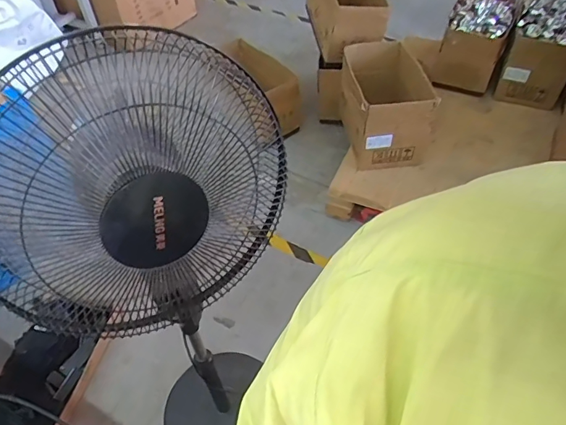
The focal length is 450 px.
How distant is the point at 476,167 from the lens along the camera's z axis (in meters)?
1.685

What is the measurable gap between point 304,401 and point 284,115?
1.701 meters

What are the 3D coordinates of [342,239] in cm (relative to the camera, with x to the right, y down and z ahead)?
(20.6, 9.5, 156.3)

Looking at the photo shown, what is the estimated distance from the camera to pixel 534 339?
17.6 cm

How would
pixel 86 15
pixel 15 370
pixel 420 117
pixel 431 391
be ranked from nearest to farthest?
pixel 431 391 → pixel 15 370 → pixel 420 117 → pixel 86 15

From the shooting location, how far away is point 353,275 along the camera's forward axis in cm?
23.7

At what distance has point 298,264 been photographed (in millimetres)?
1468

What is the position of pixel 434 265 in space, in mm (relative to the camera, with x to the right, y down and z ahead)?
(64, 22, 192)

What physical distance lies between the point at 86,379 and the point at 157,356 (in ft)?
0.627

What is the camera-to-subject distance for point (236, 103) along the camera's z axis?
1.643ft

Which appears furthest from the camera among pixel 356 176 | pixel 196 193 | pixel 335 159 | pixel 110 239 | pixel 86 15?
pixel 86 15

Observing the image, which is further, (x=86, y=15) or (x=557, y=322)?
(x=86, y=15)

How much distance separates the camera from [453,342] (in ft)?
0.633

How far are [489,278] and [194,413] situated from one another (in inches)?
42.72

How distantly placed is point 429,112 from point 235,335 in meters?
0.906

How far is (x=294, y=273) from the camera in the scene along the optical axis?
147.1 centimetres

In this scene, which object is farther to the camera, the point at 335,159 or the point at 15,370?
the point at 335,159

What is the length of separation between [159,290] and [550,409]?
0.463 metres

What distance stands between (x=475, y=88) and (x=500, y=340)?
2252mm

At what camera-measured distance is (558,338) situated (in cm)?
17.2

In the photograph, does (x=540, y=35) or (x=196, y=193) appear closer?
(x=196, y=193)

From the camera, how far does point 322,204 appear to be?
1.565 meters

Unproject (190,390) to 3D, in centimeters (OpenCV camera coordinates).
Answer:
(-23.3, 44.4, 113.4)
